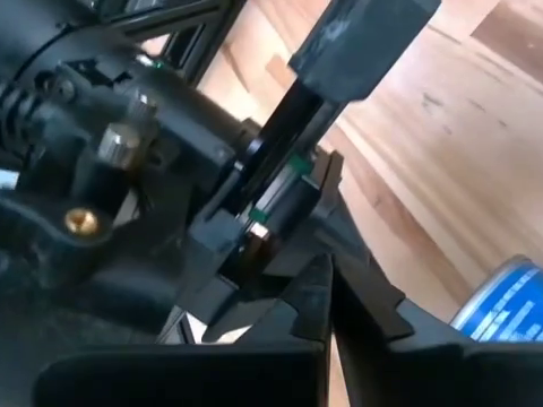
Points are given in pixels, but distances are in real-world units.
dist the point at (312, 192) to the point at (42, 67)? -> The distance is about 91 mm.
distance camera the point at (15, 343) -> Its depth is about 74 mm.
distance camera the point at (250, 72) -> Close to 336 mm.
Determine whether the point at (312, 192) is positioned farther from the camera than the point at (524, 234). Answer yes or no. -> No
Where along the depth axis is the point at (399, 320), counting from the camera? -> Its depth is about 64 mm.
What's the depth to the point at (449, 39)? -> Somewhere near 199 mm.
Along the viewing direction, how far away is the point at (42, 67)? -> Estimated at 115 mm.
